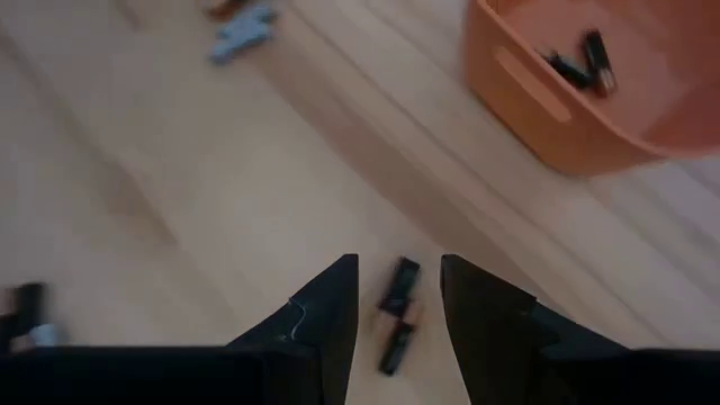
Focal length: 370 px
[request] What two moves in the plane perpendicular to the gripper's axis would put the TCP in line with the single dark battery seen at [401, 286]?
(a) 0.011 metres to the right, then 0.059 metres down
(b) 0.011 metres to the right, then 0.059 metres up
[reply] a
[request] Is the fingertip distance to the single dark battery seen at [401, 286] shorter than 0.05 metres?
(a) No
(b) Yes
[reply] a
